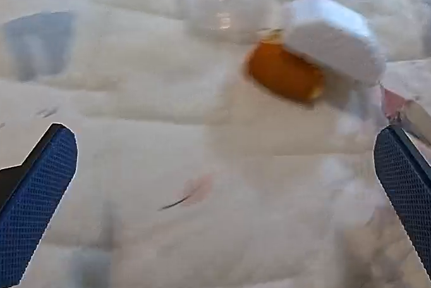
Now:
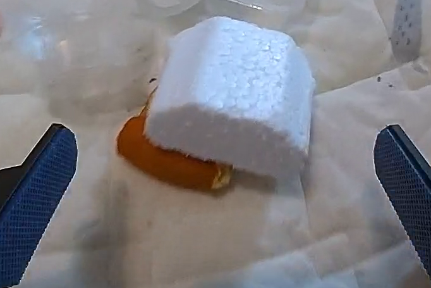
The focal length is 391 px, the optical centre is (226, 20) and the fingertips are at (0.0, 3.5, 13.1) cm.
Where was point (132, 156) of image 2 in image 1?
[256, 70]
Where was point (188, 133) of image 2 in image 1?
[320, 42]
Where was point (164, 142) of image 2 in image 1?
[299, 48]
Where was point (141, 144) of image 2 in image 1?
[270, 58]
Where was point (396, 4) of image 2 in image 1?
[430, 19]
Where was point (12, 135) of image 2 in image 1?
[162, 42]
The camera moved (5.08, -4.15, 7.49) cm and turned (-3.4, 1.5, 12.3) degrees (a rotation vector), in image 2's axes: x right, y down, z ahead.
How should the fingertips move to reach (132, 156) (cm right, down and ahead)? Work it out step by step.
In image 1: (256, 70)
Lens distortion: large, but it mostly cancels out here
Without the rotation = (256, 70) rotated by (3.4, -1.5, -12.3) degrees = (253, 40)
Disparity in x = 253 − 132 = 121 px
Pixels from centre = 253 − 226 = 27 px
Depth = (focal length × move right − pixels from centre × move ahead) ÷ disparity = (391 × 5.08 − 27 × 7.49) ÷ 121 = (1986.28 − 202.23) ÷ 121 = 1784.05 ÷ 121 = 14.7 cm
Right of the camera ≈ -3.8 cm
Down from the camera ≈ 5.4 cm
Offset = (right, down, depth) − fingertips = (-3.8, 5.4, 14.7) − (0.0, 3.5, 13.1) = (-3.8, 1.9, 1.6) cm
Would the fingertips close on that exact spot? no
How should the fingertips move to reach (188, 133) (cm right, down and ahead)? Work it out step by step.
In image 1: (320, 42)
Lens distortion: small
Without the rotation = (320, 42) rotated by (3.4, -1.5, -12.3) degrees = (309, 0)
Disparity in y = 0 − 133 = -133 px
Pixels from centre = 0 − 20 = -20 px
Depth = (focal length × move down − pixels from centre × move ahead) ÷ disparity = (391 × (-4.15) − (-20) × 7.49) ÷ (-133) = (-1622.65 − (-149.8)) ÷ (-133) = -1472.85 ÷ (-133) = 11.1 cm
Right of the camera = (x − centre x) × depth ÷ focal length = (188 − 226) × 11.1 ÷ 391 = -1.1 cm
Down from the camera = (y − centre y) × depth ÷ focal length = (133 − 20) × 11.1 ÷ 391 = 3.2 cm
Offset = (right, down, depth) − fingertips = (-1.1, 3.2, 11.1) − (0.0, 3.5, 13.1) = (-1.1, -0.3, -2.0) cm
Would the fingertips close on that exact spot? yes
